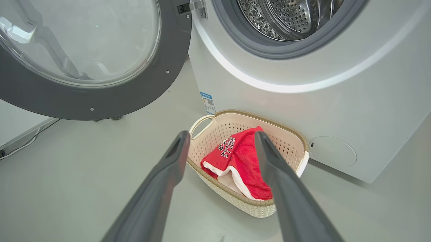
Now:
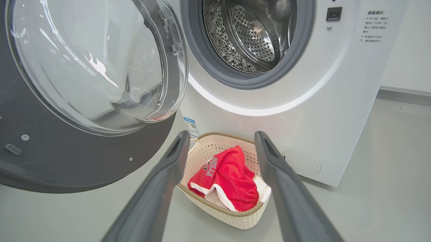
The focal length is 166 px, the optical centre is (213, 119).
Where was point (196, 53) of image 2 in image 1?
[219, 13]
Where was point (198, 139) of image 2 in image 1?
[214, 116]
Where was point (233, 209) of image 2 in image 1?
[249, 195]
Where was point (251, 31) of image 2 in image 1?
out of view
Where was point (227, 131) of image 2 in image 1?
[247, 110]
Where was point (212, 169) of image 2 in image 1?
[229, 150]
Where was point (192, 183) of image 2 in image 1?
[205, 163]
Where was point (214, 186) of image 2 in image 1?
[229, 168]
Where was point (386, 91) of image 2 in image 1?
out of view
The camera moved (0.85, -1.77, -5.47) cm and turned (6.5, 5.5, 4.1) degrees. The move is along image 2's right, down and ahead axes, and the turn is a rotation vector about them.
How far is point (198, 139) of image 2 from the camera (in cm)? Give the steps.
In image 1: (214, 116)
Lens distortion: small
With the camera's turn undone = (214, 116) rotated by (-6.5, -5.5, -4.1) degrees = (198, 135)
Shift in y = 135 - 139 = -4 px, too small to triangulate
Depth: about 55.9 cm
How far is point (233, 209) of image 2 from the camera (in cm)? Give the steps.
In image 1: (249, 195)
Lens distortion: small
With the camera's turn undone = (249, 195) rotated by (-6.5, -5.5, -4.1) degrees = (240, 215)
Shift in x = 240 - 233 = 7 px, too small to triangulate
Depth: about 40.0 cm
